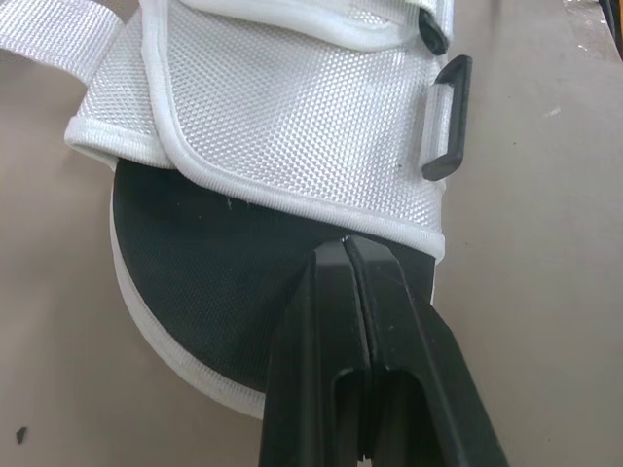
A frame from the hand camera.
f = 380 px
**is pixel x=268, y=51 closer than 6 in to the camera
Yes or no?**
yes

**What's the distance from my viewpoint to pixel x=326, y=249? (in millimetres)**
86 mm

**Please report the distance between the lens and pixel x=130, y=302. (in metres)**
0.095 m

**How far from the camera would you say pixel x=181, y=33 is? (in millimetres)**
109 mm

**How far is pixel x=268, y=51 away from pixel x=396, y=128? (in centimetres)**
4.7 cm

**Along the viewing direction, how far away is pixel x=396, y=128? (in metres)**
0.123 m

